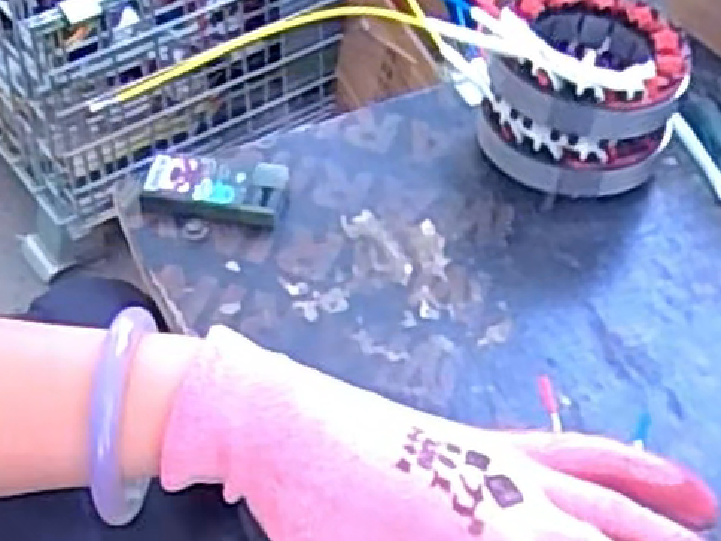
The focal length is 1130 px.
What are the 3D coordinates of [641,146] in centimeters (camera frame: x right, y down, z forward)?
(12.6, -5.7, 53.0)

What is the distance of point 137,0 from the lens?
1.10 metres

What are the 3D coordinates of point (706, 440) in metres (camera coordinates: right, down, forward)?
(0.131, 0.064, 0.460)

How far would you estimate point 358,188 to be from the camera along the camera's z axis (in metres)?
0.55

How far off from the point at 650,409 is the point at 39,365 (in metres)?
0.24

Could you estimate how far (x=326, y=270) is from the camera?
50.8 cm

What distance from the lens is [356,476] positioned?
13.50 inches

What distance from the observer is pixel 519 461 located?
37.3cm

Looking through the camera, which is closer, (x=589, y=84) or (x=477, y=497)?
(x=477, y=497)

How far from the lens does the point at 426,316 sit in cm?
49.5

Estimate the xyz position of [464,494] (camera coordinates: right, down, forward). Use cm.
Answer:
(3.0, 6.5, 34.4)

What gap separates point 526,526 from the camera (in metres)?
0.35

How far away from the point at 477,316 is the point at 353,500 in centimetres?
17.1

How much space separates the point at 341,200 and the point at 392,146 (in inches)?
1.86

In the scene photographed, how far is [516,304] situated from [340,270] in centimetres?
7.7

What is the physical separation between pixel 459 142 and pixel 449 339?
4.87 inches

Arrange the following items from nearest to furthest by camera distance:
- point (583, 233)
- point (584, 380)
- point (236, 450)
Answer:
1. point (236, 450)
2. point (584, 380)
3. point (583, 233)

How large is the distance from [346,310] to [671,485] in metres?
0.16

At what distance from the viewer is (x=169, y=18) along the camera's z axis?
111.1 cm

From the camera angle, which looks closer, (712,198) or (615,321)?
(615,321)

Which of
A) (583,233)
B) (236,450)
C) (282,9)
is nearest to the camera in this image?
(236,450)

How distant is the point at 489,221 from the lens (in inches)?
21.09

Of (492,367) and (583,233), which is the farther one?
(583,233)
